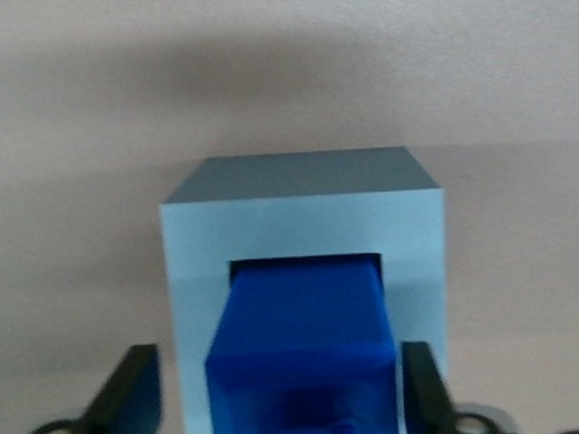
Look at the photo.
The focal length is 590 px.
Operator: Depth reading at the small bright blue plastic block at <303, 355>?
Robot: ~14 cm
